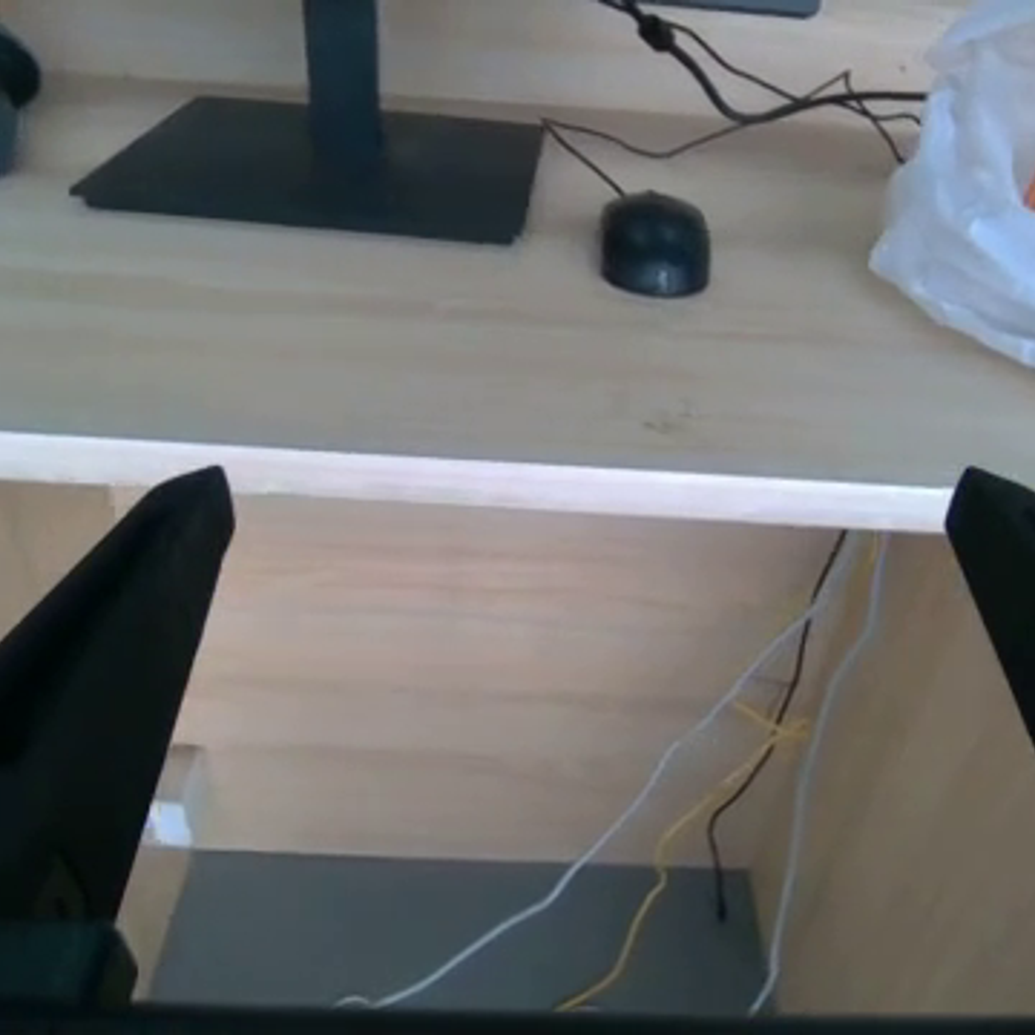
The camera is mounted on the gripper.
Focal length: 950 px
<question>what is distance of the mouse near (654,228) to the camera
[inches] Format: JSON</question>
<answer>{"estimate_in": 17.2}</answer>
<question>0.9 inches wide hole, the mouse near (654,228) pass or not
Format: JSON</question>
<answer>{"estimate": false}</answer>
